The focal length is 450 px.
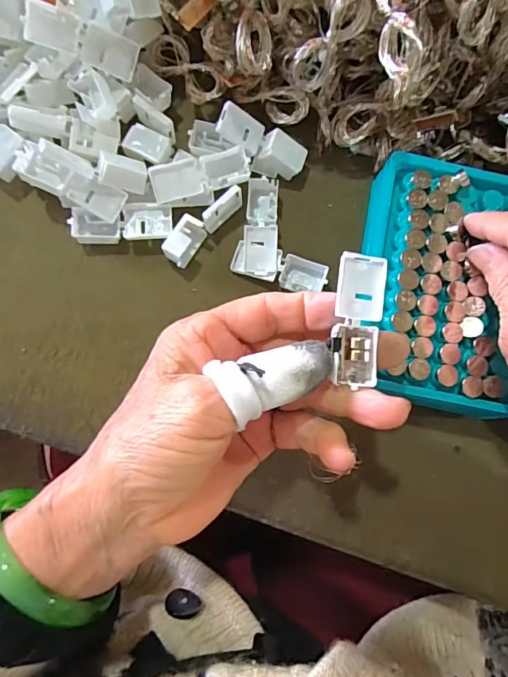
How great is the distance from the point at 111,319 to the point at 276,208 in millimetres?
118

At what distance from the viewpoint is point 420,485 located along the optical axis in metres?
0.261

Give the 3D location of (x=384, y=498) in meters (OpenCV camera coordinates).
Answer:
(0.075, 0.093, 0.258)

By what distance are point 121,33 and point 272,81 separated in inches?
3.44

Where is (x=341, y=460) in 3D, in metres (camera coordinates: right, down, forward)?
(0.035, 0.049, 0.179)

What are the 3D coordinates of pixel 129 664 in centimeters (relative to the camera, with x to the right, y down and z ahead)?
(-6.9, 18.2, 24.8)

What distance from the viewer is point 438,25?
0.236m

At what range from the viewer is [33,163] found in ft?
0.780

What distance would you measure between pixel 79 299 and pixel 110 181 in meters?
0.068

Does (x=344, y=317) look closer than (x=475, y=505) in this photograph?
Yes

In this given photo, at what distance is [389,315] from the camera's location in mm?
237

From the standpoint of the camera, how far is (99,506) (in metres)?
0.173

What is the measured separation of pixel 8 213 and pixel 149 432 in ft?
0.567

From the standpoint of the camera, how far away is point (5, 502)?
0.693 feet

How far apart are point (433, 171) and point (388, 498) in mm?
188

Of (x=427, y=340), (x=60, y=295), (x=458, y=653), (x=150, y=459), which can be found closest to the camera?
(x=150, y=459)

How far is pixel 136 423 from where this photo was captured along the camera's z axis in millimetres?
172

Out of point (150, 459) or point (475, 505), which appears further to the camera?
point (475, 505)

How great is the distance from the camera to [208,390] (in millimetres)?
168

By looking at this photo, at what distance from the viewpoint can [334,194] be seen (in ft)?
0.913

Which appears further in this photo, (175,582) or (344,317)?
(175,582)

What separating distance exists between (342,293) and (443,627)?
0.280 metres

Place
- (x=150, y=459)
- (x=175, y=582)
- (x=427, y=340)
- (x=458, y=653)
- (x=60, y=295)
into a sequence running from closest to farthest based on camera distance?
(x=150, y=459)
(x=427, y=340)
(x=60, y=295)
(x=175, y=582)
(x=458, y=653)
